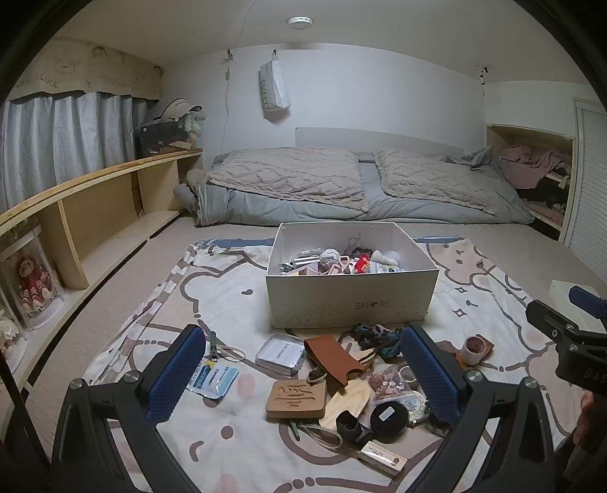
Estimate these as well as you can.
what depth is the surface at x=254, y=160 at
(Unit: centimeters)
About 98 cm.
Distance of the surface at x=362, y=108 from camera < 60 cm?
no
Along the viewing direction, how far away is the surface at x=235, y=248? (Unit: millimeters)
The surface at x=235, y=248 sits about 653 mm away.
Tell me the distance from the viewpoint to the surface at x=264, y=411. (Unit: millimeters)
Estimated at 262 mm.
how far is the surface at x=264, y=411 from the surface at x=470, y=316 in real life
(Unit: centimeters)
About 44 cm.
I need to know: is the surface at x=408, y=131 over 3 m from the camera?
no
